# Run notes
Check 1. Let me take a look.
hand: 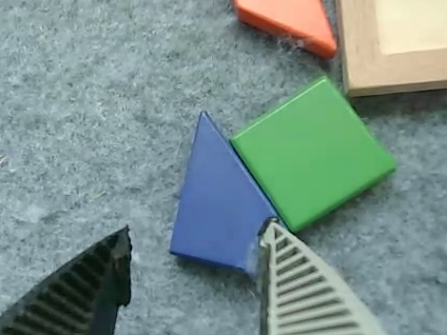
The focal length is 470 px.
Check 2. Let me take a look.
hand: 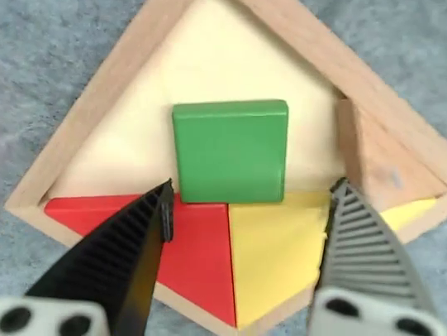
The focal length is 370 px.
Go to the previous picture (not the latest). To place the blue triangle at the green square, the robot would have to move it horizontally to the right in the image.
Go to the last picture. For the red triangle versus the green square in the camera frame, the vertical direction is down.
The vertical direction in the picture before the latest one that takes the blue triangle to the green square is up.
